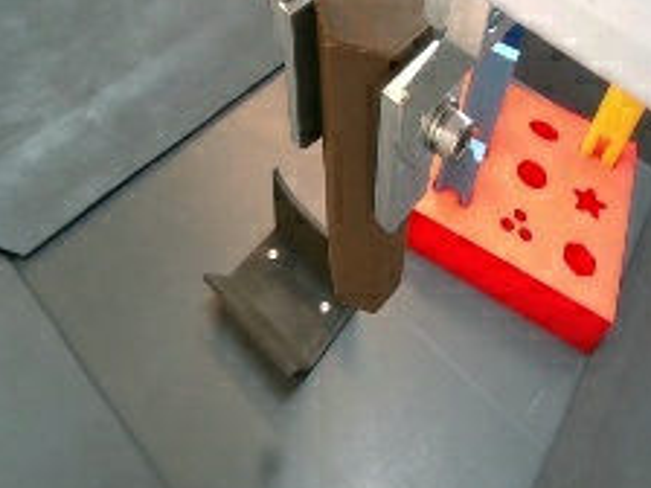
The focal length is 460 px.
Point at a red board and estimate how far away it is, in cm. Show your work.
Pixel: (542, 230)
Endpoints: (494, 298), (581, 153)
Apparent size = √((581 - 494)² + (298 - 153)²) = 169 px
Actual size ≈ 18.4 cm
Depth = focal length · actual size / apparent size = 460 · 18.4 / 169 = 50.1 cm
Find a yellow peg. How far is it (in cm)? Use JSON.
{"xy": [617, 114], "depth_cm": 50.8}
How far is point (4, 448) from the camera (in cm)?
32.2
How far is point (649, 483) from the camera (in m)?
0.341
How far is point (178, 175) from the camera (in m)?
0.562
